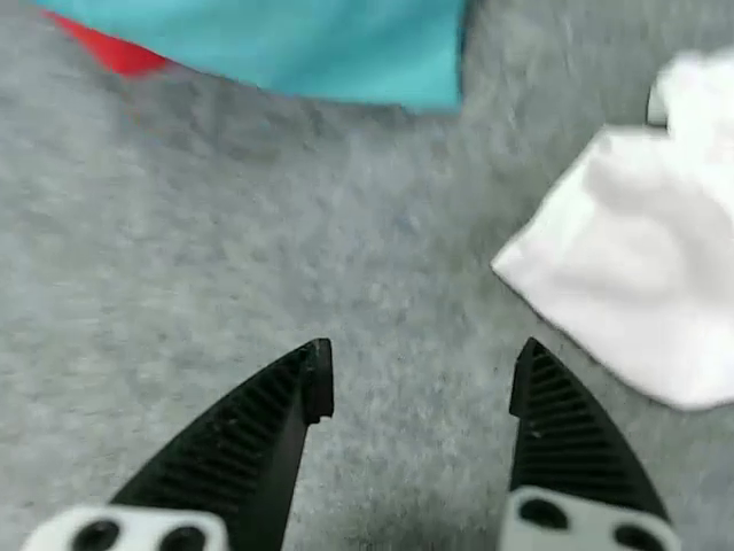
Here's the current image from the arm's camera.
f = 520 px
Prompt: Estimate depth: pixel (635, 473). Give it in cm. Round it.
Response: 8 centimeters

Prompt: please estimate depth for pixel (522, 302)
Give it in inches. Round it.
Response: 8 inches

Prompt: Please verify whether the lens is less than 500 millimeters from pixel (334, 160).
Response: yes

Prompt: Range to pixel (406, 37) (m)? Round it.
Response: 0.19 meters

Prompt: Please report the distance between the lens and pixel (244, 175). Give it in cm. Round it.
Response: 20 centimeters

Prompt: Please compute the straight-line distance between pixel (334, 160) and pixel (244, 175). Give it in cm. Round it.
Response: 4 centimeters

